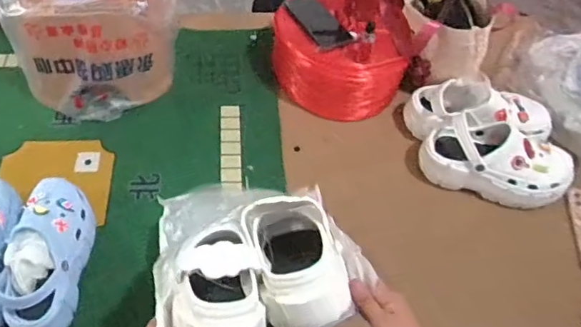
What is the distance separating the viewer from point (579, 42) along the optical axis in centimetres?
107.3

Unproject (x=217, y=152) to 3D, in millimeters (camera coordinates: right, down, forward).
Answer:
(-139, -21, 977)

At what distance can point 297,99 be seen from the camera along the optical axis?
1.049 meters

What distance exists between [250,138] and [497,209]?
44.1 cm

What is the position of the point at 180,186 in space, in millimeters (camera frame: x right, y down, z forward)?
(-195, 40, 912)

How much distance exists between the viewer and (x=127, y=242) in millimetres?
859

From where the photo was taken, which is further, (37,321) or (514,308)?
(514,308)

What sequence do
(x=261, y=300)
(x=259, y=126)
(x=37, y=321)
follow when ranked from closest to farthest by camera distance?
1. (x=261, y=300)
2. (x=37, y=321)
3. (x=259, y=126)

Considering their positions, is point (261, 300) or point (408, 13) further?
point (408, 13)

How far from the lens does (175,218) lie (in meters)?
0.831

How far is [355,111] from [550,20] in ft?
4.520

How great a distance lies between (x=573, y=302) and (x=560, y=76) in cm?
41.0

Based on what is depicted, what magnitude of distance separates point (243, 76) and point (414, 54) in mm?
333

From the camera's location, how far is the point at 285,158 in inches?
38.66

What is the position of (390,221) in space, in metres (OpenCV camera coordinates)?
(0.168, 0.098, 0.946)

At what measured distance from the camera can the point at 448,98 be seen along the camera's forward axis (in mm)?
983

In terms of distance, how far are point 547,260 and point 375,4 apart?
0.523 meters

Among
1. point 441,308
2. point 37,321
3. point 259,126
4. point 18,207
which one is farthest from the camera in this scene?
point 259,126

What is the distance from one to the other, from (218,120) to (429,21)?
1.400 feet

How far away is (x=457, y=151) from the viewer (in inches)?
36.45

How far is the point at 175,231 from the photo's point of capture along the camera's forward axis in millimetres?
788

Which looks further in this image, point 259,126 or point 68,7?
point 259,126

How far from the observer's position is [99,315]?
80.0cm
